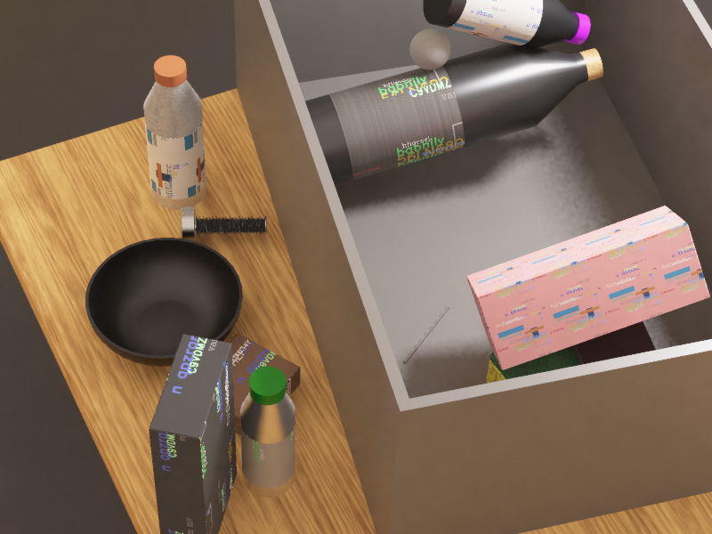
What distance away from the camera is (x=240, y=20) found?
159.8cm

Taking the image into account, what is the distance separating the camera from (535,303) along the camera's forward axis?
1.372m

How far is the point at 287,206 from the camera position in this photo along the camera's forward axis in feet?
4.962

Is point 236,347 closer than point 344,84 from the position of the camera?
Yes

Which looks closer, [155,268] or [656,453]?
[656,453]

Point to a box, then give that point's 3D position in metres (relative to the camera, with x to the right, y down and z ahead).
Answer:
(588, 287), at (0.202, 0.017, 1.371)

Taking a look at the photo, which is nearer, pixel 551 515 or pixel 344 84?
pixel 551 515

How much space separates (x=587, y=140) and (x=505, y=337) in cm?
37.4

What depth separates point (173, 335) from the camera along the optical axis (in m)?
1.482

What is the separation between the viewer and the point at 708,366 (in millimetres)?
1237

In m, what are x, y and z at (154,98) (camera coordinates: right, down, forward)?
(-0.191, -0.160, 1.499)

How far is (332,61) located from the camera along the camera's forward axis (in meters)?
1.705

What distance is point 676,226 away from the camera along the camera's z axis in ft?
4.472

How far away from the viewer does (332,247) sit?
132.4cm

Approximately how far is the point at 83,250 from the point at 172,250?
0.100 metres

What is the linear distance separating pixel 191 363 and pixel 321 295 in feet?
0.698

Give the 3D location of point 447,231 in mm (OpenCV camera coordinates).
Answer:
(91, -35, 1582)

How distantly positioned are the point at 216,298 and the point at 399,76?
28.4 cm
